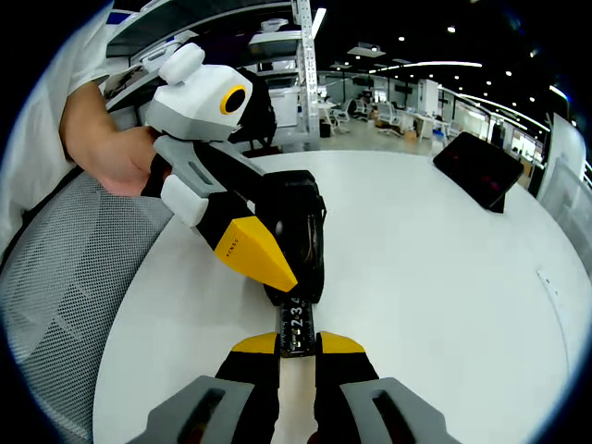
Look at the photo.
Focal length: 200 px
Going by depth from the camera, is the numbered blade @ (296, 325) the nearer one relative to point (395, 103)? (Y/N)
Y
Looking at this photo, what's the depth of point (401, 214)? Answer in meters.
0.25 m
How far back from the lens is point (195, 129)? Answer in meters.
0.10 m
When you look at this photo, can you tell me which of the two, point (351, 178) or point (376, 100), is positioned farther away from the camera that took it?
Point (376, 100)
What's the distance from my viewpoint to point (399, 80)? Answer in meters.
3.81 m
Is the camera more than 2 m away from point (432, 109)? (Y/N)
Y
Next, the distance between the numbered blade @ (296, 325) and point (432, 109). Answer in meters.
5.93 m
